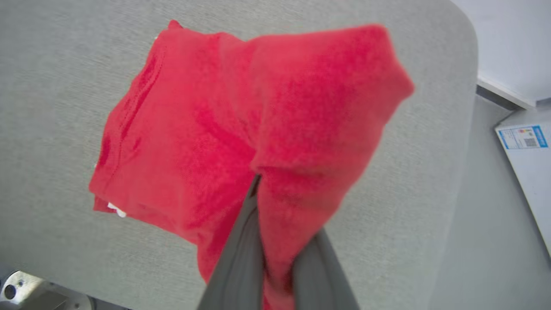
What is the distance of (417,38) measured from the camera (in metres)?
0.249

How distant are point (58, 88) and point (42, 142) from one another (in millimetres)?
53

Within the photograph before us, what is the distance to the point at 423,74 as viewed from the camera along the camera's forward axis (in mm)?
244

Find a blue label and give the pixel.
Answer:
(525, 142)

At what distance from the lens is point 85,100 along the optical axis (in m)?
0.193

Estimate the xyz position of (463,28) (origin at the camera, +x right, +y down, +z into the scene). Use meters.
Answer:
(0.254, -0.167, 0.266)

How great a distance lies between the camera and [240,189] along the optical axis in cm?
12.0

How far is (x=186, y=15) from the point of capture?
0.210 metres

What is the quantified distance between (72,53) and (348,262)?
13.73 inches

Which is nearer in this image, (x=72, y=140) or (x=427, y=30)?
(x=72, y=140)

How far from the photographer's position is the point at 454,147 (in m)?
0.240

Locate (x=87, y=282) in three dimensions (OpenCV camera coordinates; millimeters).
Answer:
(-185, 128, 197)

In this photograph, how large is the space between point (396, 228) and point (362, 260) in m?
0.051

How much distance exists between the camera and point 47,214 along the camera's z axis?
0.191 metres

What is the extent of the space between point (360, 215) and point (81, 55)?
32.4 cm

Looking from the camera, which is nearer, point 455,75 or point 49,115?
point 49,115

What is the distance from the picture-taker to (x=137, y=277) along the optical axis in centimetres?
19.8
